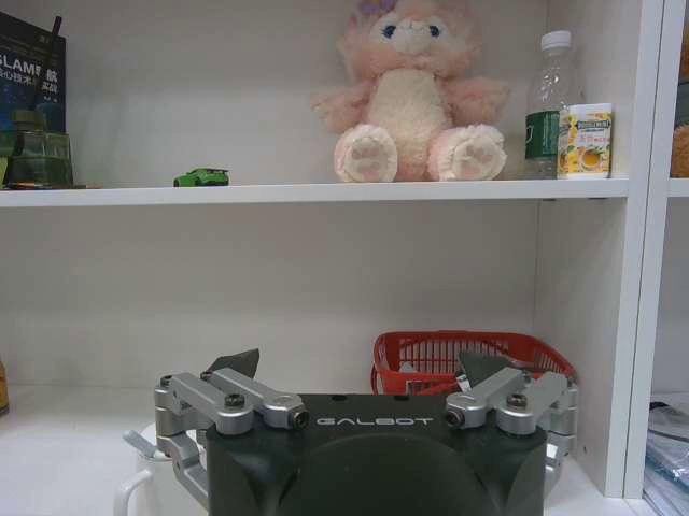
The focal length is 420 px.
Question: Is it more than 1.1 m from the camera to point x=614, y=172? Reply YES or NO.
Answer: NO

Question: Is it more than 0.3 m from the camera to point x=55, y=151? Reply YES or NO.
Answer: YES

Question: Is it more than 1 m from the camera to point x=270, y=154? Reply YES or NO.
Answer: NO

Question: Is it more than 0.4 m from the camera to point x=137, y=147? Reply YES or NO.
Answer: YES

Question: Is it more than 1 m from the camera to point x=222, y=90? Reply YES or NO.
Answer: NO

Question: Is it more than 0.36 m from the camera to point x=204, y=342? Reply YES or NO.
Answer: YES

